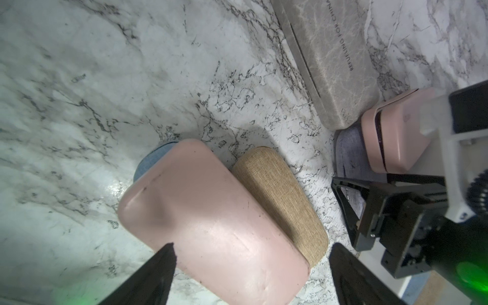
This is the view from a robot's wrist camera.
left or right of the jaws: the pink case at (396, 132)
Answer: right
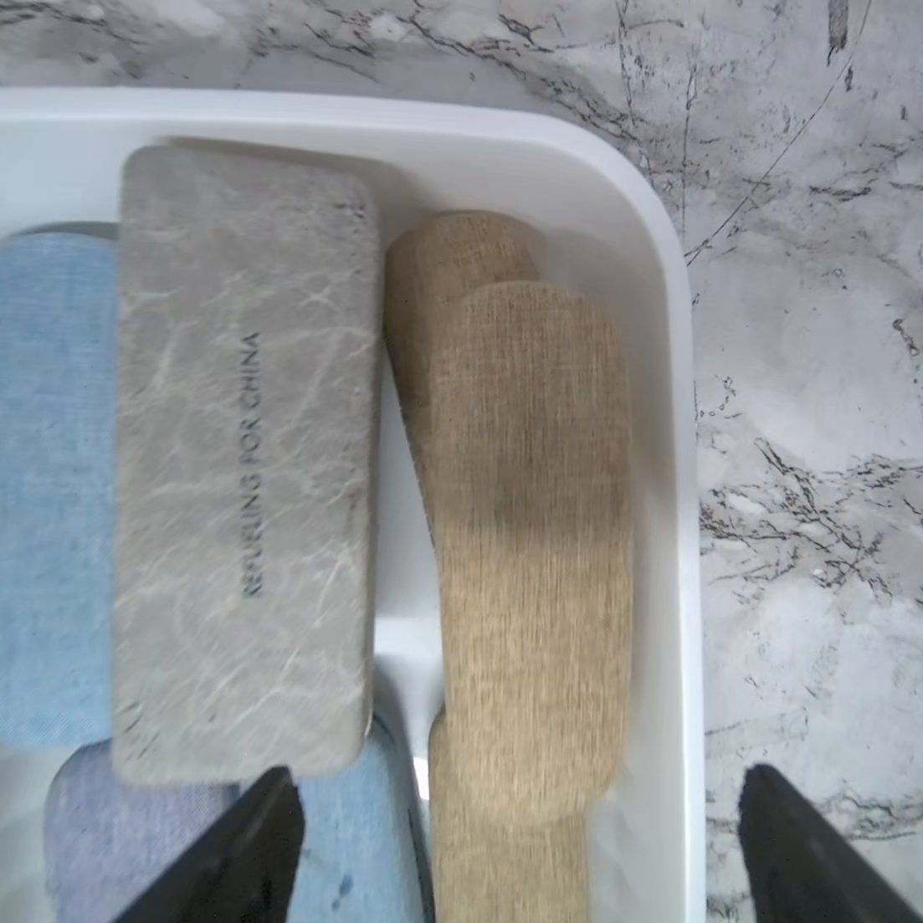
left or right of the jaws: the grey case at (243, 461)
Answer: left
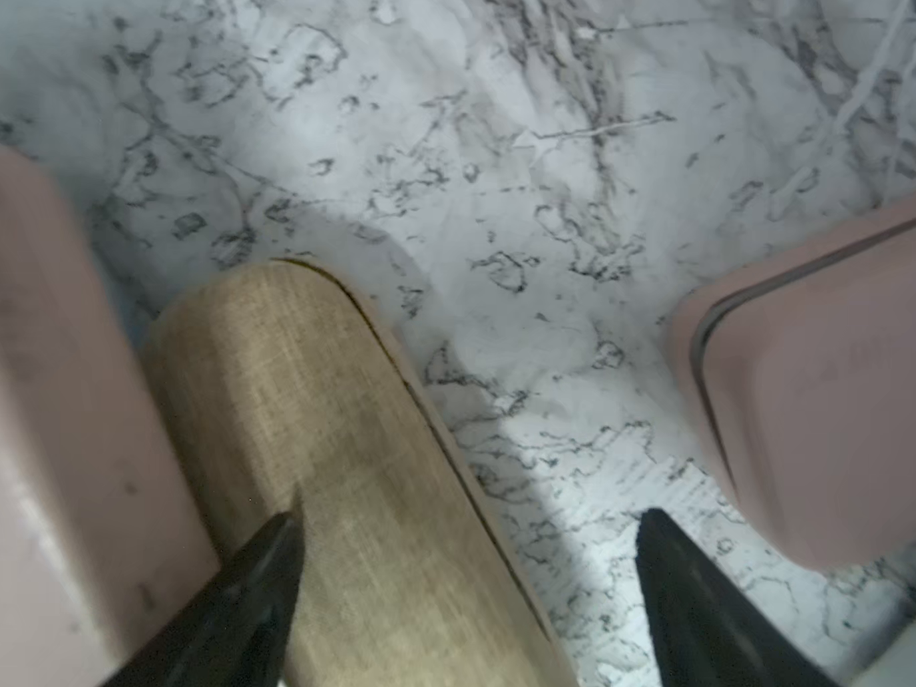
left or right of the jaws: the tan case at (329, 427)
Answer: left
